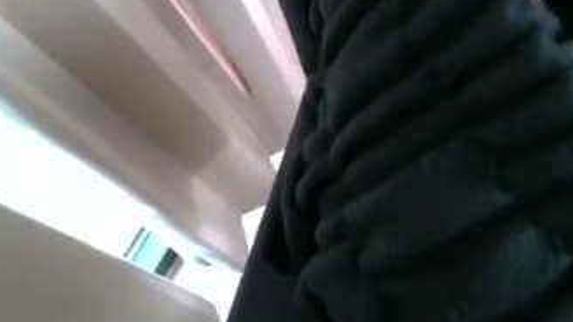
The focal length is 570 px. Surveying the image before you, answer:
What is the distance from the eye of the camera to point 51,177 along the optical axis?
75.8cm

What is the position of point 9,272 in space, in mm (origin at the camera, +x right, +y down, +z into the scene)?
(-368, 146, 798)

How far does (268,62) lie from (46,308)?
0.57 m

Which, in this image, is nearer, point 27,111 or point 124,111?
point 27,111

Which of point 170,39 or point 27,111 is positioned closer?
point 27,111

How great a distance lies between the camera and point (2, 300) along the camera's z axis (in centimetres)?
81.9

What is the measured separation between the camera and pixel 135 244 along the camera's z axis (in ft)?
3.27

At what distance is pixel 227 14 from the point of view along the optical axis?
0.97m

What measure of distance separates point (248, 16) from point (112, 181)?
0.38 m

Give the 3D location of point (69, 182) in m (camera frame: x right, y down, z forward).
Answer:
(-0.287, 0.027, 0.783)

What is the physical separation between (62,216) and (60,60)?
0.692ft

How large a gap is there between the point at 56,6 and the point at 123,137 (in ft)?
0.78

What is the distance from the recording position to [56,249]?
0.83m

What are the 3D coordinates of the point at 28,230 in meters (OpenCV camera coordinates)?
(-0.332, 0.088, 0.771)

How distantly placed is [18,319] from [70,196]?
207mm

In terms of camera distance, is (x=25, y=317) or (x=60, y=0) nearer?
(x=60, y=0)

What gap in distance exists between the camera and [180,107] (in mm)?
944

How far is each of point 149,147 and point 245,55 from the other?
25.4 centimetres

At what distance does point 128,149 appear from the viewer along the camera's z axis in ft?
2.88

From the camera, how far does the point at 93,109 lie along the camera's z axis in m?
0.81

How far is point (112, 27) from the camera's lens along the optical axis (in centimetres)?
75.2
